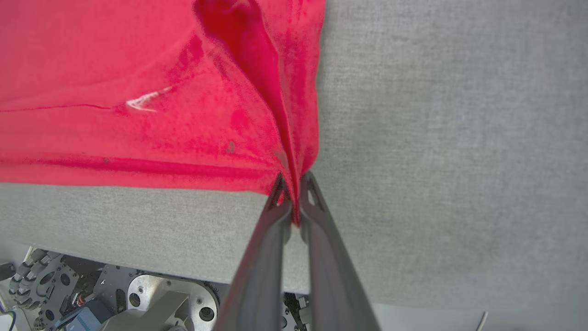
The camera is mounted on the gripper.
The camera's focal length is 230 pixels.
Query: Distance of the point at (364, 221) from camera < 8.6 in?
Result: Yes
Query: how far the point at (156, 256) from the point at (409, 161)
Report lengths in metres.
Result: approx 0.189 m
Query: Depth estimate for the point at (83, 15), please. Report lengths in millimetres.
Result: The camera is 123 mm from the point at (83, 15).
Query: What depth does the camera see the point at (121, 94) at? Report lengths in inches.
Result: 5.1 in, roughly.
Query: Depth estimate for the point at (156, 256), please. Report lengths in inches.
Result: The point at (156, 256) sits about 6.6 in away.
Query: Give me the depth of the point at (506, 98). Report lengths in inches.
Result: Its depth is about 4.5 in.
